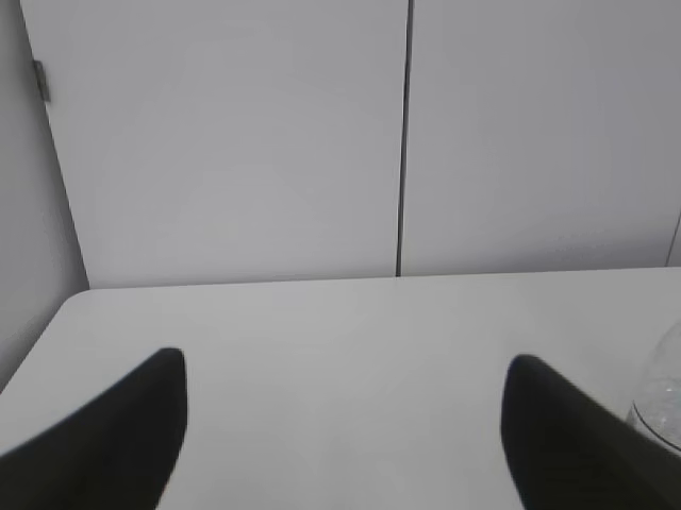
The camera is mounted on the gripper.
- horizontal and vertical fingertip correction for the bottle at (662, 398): 18.0 centimeters to the right and 11.9 centimeters down.
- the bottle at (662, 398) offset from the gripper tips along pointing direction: 15.0 centimeters.
